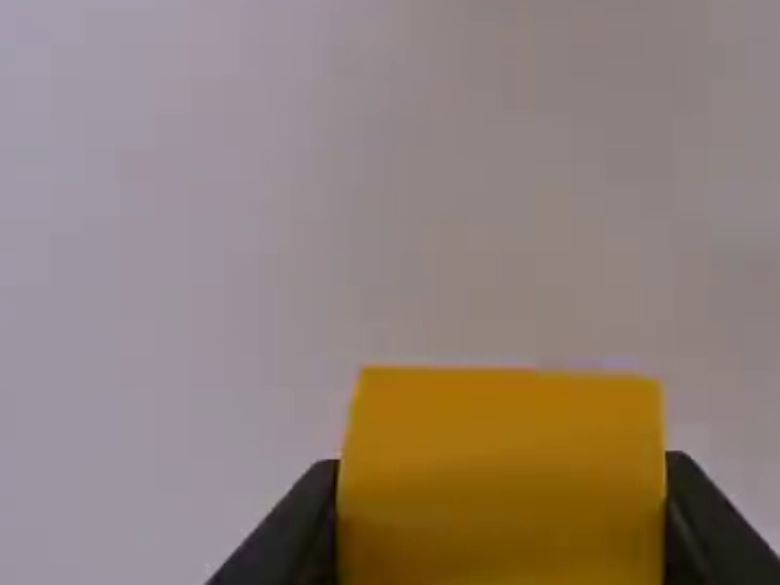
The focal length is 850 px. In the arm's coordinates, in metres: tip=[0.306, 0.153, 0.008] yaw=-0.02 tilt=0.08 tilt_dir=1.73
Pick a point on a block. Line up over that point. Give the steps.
Block: pixel (503, 508)
Going straight down, the gripper lands at: (509, 503)
Offset right in the picture: about 0.000 m
Offset up in the picture: about 0.010 m
Picture right, in the arm's axes = (cos(yaw), sin(yaw)) = (cos(-0.02), sin(-0.02)) = (1.000, -0.020)
Picture up, in the arm's axes = (-sin(yaw), cos(yaw)) = (0.020, 1.000)
Move = offset right * picture right + offset up * picture up = 0.000 * (1.000, -0.020) + 0.010 * (0.020, 1.000) = (0.000, 0.010) m
Goal = tip + move = (0.306, 0.153) + (0.000, 0.010) = (0.306, 0.163) m
Length of the move = sqrt(0.000^2 + 0.010^2) = 0.010 m
Lined up before the move (within 0.02 m)? 0.010 < 0.02, so yes
